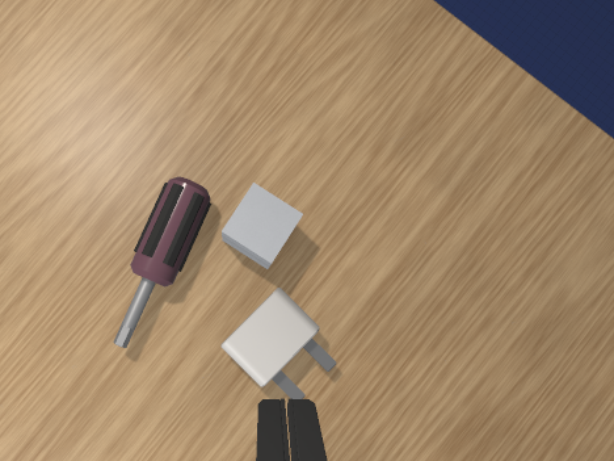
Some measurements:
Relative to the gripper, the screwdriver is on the left.
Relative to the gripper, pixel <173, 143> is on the left.
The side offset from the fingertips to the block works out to 2 millimeters to the left.
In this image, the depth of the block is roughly 257 millimeters.
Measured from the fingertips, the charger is 129 millimeters away.
